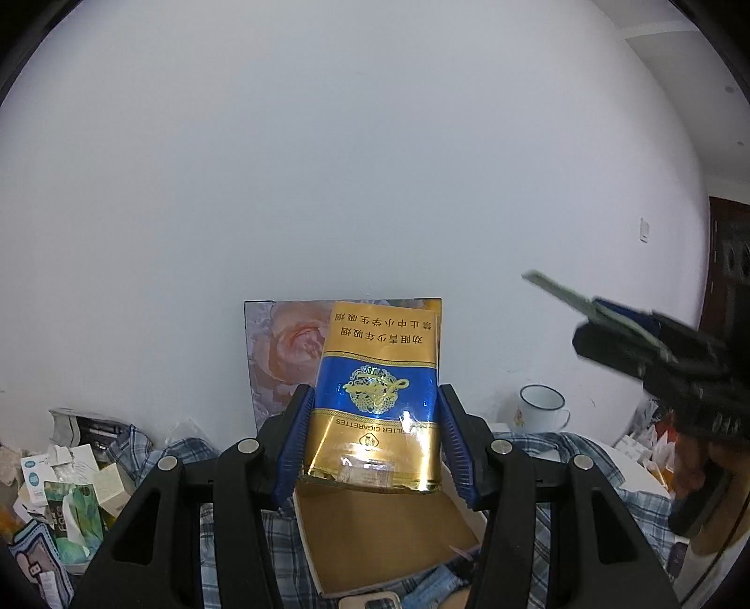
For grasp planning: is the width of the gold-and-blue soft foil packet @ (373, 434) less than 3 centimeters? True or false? False
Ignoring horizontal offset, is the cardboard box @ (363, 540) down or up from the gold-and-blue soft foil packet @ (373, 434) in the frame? Down
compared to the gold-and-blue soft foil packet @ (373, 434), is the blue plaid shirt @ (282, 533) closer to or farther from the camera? Farther
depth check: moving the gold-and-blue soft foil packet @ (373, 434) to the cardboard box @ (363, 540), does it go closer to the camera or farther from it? Farther
